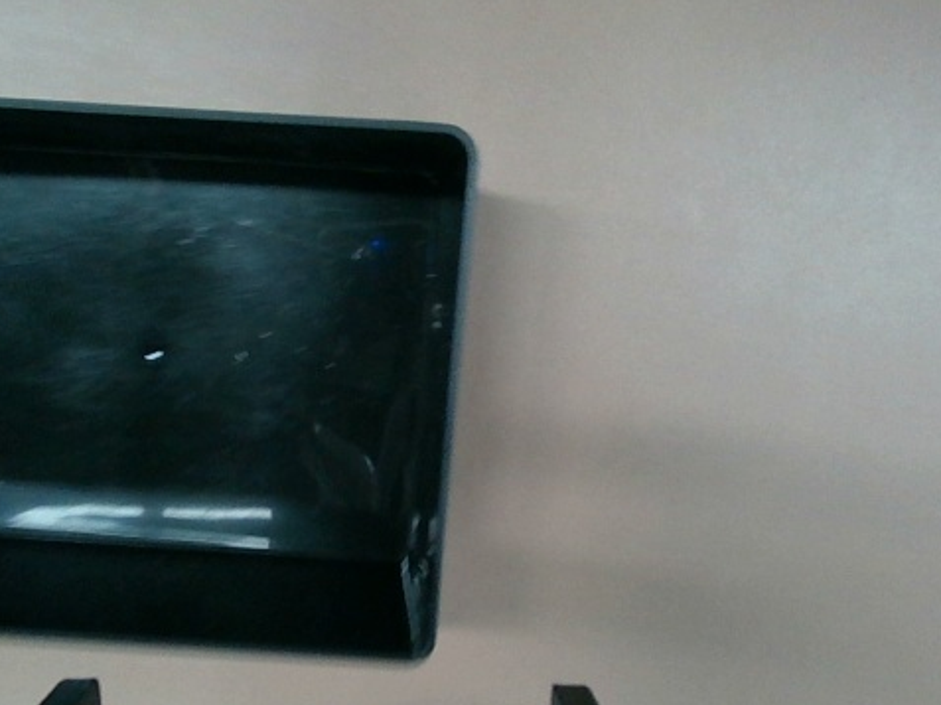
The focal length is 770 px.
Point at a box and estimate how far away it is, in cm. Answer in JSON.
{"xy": [99, 372], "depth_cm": 42.9}
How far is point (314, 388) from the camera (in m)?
0.429
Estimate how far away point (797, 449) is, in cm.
43.2
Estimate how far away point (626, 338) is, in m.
0.419
